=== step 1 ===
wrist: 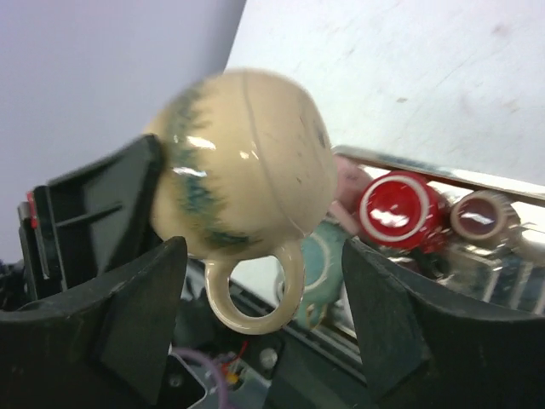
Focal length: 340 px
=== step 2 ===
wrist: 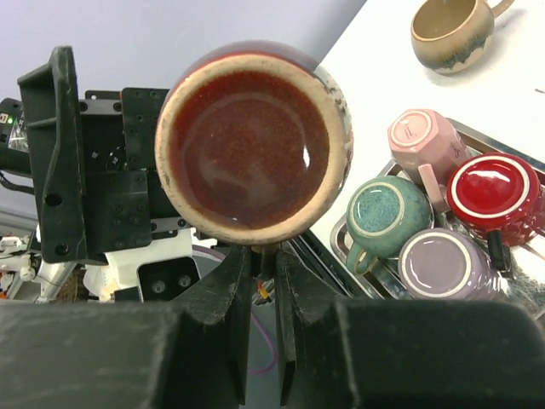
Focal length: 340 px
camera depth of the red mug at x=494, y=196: 34 cm
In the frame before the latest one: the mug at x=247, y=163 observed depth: 14 cm
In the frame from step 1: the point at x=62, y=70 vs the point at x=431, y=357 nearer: the point at x=431, y=357
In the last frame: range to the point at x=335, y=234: 54 cm
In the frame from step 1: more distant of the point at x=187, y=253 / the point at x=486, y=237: the point at x=486, y=237
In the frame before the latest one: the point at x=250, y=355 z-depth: 54 cm
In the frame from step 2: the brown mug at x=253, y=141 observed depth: 10 cm
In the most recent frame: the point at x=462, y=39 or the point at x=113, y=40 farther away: the point at x=113, y=40
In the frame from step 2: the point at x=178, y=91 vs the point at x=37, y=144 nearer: the point at x=178, y=91
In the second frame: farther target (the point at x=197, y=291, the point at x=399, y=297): the point at x=399, y=297
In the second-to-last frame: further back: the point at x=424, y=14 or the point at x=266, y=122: the point at x=424, y=14
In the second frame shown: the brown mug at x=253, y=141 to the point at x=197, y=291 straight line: 5 cm
